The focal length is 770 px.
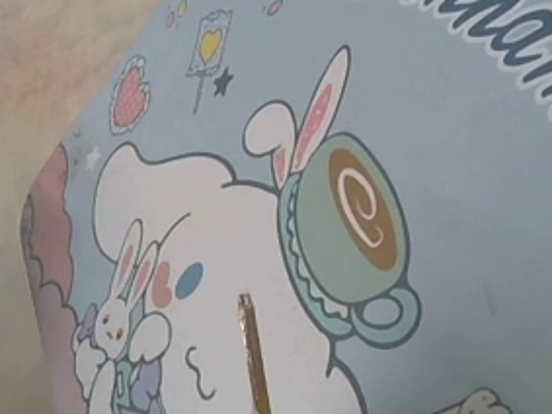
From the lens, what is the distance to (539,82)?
0.10 meters

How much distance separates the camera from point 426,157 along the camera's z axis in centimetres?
11.3

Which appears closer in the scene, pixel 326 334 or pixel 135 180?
pixel 326 334

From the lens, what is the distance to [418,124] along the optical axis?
4.56 inches

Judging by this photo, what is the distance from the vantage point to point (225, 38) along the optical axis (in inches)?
6.22

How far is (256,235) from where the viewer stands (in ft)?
0.44

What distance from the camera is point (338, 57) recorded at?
132mm

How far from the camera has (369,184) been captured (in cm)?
11.9

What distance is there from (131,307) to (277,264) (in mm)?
40

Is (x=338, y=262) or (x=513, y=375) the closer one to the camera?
(x=513, y=375)

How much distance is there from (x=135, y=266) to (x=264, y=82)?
0.149ft

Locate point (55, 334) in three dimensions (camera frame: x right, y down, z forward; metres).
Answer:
(-0.049, 0.029, 0.170)

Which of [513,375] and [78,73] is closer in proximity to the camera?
[513,375]

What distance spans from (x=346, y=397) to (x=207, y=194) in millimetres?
53

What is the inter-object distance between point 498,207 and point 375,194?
21mm

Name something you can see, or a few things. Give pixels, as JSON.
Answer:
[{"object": "thin silvery key", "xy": [260, 393]}]

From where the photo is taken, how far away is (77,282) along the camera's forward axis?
0.17 m

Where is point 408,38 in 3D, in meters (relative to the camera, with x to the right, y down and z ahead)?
(0.021, -0.027, 0.123)
